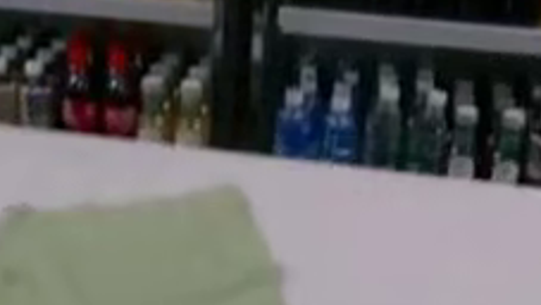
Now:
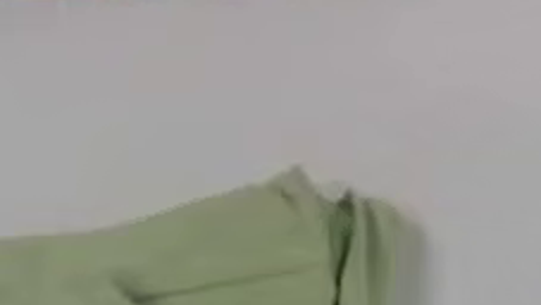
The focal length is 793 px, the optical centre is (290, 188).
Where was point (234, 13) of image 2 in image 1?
[242, 187]
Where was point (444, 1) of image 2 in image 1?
[439, 208]
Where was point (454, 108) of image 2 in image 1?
out of view
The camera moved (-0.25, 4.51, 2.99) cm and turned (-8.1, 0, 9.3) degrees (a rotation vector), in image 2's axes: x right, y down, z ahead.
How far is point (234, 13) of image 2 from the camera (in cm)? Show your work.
Match in image 1: (242, 187)
Lens distortion: small
With the camera's turn undone = (242, 187) rotated by (8.1, 0, -9.3) degrees = (233, 83)
Shift in y = 83 − 13 = 70 px
Pixels from centre = 83 − 188 = -105 px
Depth = (focal length × move down − pixels from centre × move ahead) / shift = (793 × 4.51 − (-105) × 2.99) / 70 = (3576.43 − (-313.95)) / 70 = 3890.38 / 70 = 55.6 cm
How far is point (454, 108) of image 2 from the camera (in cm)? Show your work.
Match in image 1: out of view, so can't triangulate
Depth by eye ≈ 43.5 cm
